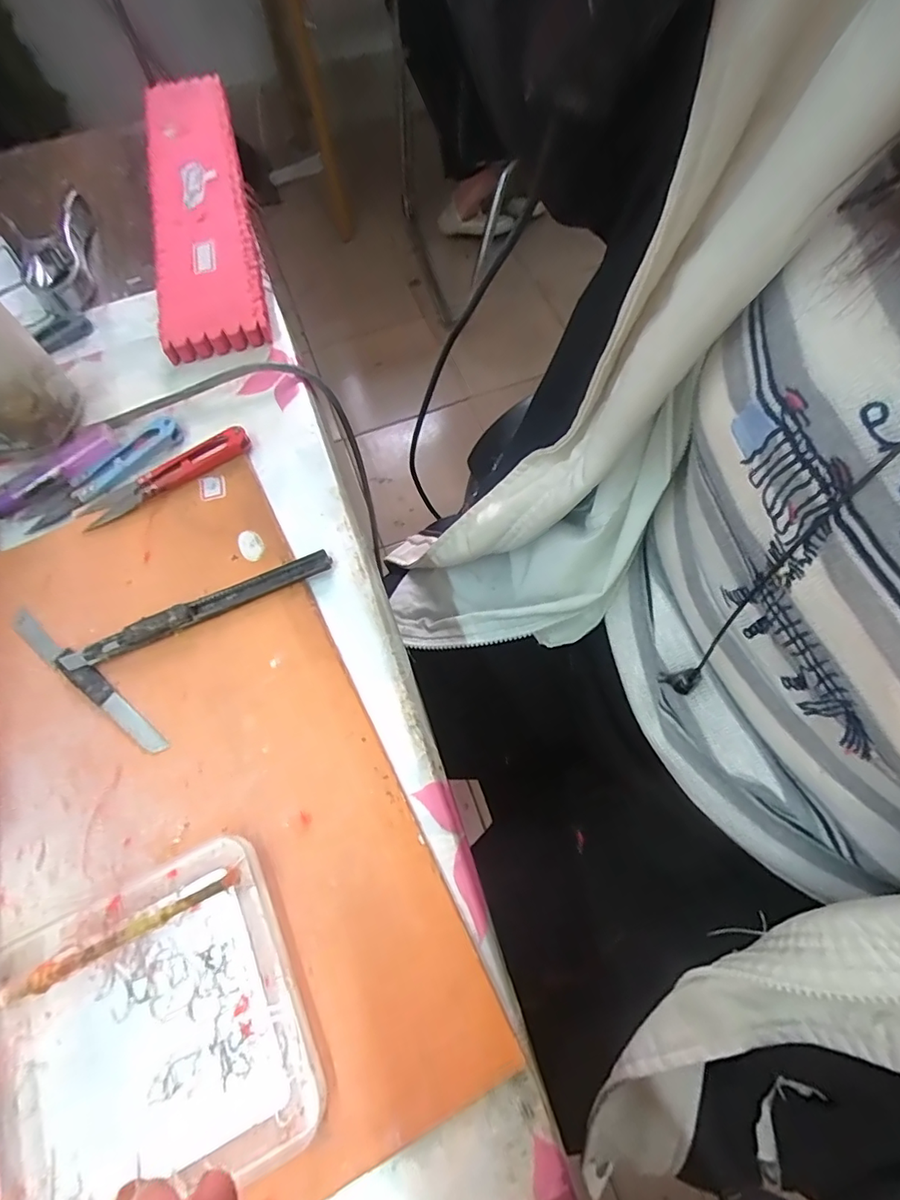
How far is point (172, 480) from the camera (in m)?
0.293
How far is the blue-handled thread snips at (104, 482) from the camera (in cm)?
29.8
